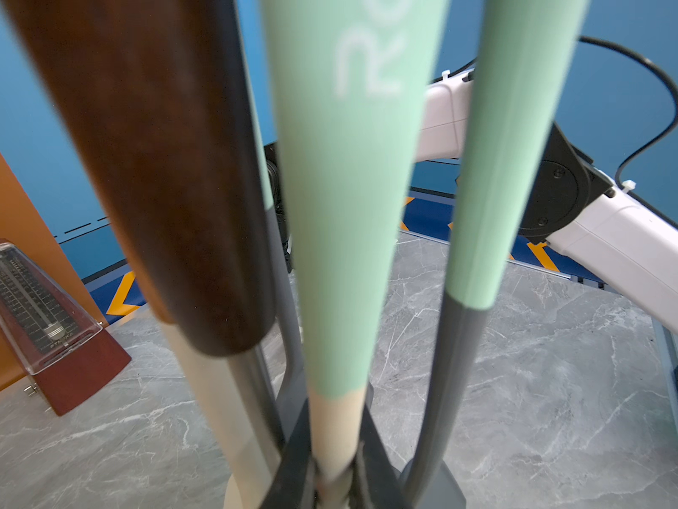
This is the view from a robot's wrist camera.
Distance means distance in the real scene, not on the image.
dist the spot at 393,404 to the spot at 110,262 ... 20.0 in
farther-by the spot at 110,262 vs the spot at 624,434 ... 7.0 in
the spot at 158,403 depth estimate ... 14.4 in
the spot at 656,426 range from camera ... 12.5 in
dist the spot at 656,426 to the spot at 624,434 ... 1.6 in
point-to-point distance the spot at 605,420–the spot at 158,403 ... 21.0 in
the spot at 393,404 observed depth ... 13.7 in
